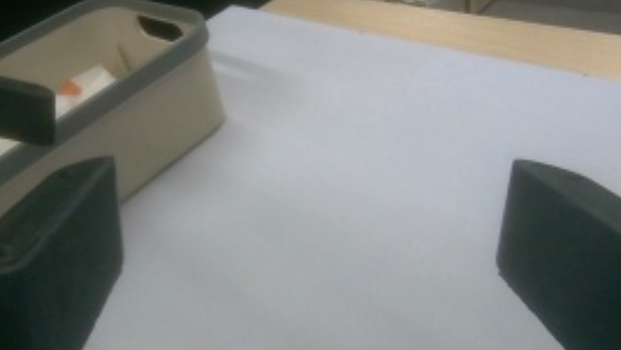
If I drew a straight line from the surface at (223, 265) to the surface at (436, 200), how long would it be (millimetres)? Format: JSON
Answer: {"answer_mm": 135}
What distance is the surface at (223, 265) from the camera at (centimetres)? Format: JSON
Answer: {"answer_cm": 30.4}
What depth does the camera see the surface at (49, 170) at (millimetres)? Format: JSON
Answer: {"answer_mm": 304}
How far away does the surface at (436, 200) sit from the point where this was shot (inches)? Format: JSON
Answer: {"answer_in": 12.3}
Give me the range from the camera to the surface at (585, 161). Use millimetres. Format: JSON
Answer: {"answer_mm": 317}
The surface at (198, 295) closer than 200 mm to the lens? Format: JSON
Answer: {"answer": false}
